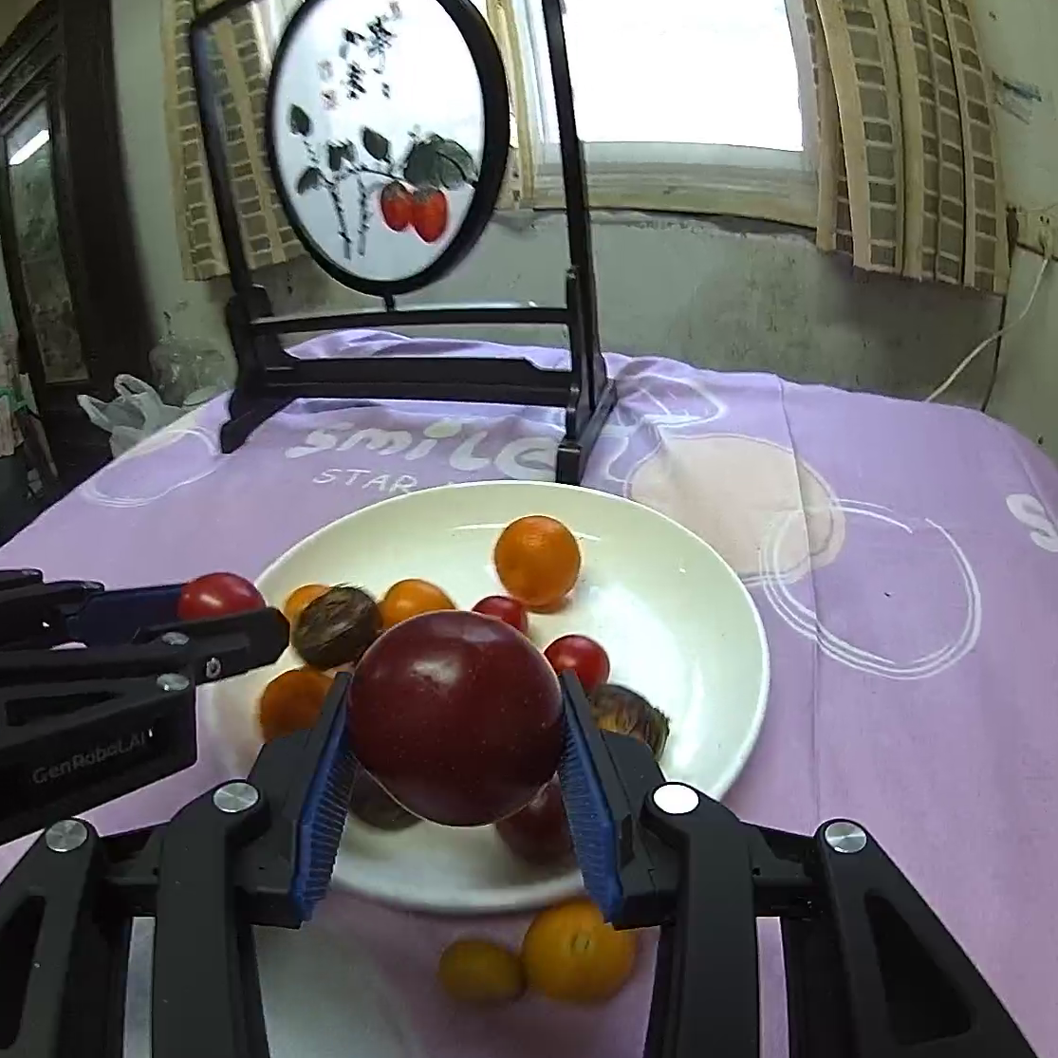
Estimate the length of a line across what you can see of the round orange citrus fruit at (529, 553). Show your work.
True span ≈ 4.5 cm
Edges: (501, 533), (573, 586)
Span in the image = √((573 − 501)² + (586 − 533)²) = 89 px
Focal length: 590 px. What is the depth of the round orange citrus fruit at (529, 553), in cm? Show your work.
Depth = focal length × true span / span in the image = 590 × 4.5 / 89 = 29.8 cm
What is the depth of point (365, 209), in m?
0.435
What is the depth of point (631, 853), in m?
0.070
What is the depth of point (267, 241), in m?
1.080
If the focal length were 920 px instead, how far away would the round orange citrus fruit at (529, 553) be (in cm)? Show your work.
Depth = focal length × true span / span in the image = 920 × 4.5 / 89 = 46.5 cm
